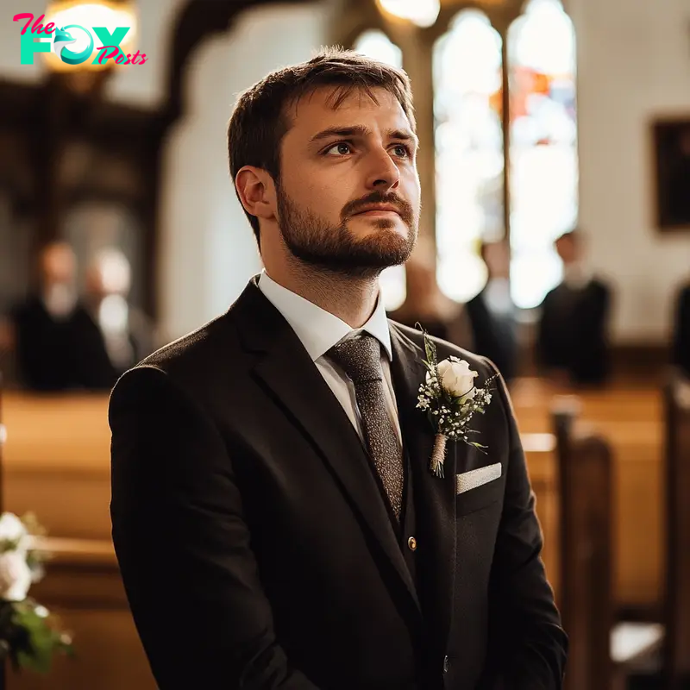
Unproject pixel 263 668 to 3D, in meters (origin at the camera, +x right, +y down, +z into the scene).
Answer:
(-0.11, 0.42, 1.39)

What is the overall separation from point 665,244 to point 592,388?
8.62 ft

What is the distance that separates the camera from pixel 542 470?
3.62 m

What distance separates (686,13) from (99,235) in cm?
568

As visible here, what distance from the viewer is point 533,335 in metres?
10.3

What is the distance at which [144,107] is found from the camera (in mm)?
9438

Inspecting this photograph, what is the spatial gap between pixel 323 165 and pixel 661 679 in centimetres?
352

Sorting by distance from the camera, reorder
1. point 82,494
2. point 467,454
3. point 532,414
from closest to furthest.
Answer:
point 467,454 < point 82,494 < point 532,414

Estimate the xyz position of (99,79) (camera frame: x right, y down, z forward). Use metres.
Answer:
(-1.55, -1.67, 6.77)

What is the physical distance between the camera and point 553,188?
1075 centimetres

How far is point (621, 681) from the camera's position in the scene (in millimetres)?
3947

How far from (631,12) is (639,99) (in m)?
0.81

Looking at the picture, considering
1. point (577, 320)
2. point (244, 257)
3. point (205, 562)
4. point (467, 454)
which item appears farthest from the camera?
point (244, 257)

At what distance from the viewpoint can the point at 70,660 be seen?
2895mm

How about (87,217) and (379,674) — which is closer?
(379,674)

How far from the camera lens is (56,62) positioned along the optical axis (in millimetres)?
6066

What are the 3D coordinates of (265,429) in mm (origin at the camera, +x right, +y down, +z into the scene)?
(-109, 116, 1466)

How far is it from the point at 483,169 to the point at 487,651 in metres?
9.74

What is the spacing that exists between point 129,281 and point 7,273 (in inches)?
55.5

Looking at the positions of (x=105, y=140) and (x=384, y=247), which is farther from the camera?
(x=105, y=140)

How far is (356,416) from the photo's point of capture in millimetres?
1567

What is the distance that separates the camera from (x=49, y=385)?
273 inches

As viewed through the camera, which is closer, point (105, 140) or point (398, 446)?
point (398, 446)
